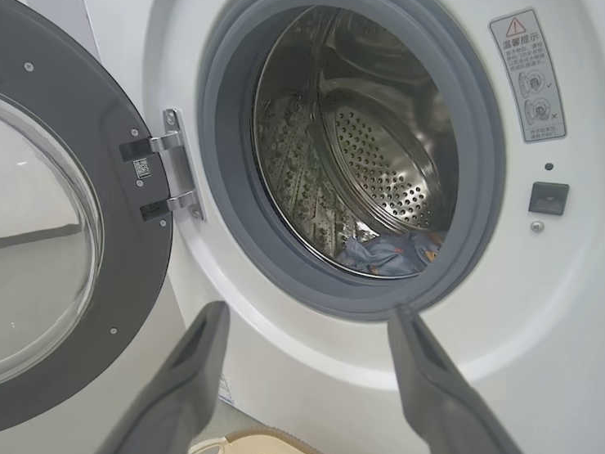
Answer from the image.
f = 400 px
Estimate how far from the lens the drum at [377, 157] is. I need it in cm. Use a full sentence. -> Relative to the camera, the drum at [377, 157] sits at a depth of 69.4cm.
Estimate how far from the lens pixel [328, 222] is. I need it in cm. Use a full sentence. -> Relative to the camera, pixel [328, 222] sits at a depth of 69.7cm.
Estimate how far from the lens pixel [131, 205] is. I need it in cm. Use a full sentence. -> Relative to the camera, pixel [131, 205] sits at a depth of 46.0cm.
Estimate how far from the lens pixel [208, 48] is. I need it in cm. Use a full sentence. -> Relative to the camera, pixel [208, 48] sits at a depth of 39.7cm.
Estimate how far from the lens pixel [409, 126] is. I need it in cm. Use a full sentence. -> Relative to the camera, pixel [409, 126] sits at a depth of 65.4cm.
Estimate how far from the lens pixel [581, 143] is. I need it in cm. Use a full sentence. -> Relative to the camera, pixel [581, 143] sits at a depth of 25.0cm.
